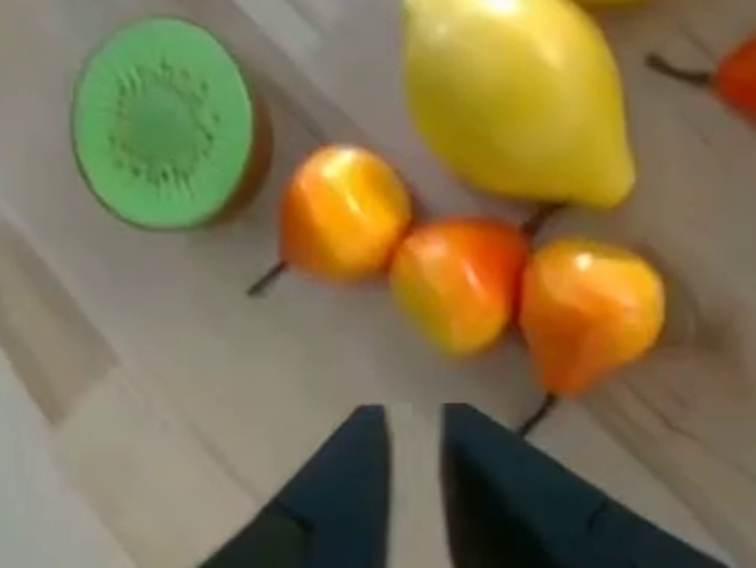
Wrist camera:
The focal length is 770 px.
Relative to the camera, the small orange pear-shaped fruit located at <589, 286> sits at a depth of 16.0cm.
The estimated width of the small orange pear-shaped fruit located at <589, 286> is 3.0cm.
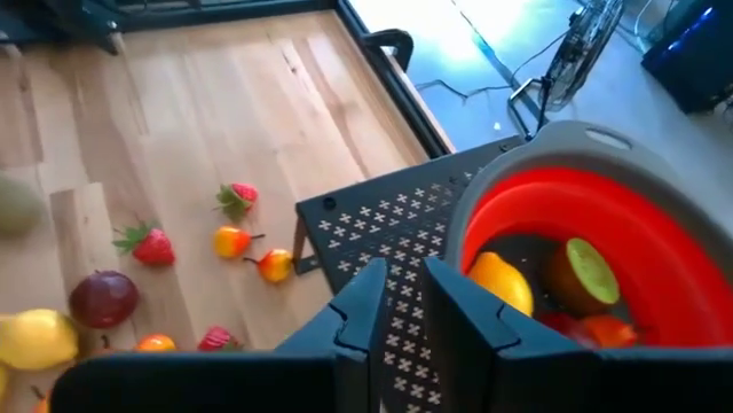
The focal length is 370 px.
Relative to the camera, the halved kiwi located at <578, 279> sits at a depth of 23.2cm.
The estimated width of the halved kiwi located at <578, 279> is 4.5cm.
